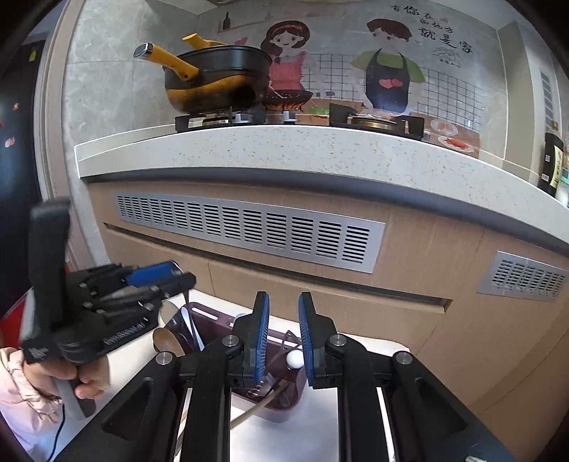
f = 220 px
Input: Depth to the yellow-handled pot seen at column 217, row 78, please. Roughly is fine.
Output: 39 centimetres
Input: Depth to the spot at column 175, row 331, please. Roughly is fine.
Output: 25 centimetres
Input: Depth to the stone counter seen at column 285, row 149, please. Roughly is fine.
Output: 23 centimetres
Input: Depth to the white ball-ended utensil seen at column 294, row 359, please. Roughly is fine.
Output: 21 centimetres
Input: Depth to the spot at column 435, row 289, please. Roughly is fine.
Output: 27 centimetres
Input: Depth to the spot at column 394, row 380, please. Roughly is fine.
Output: 6 centimetres
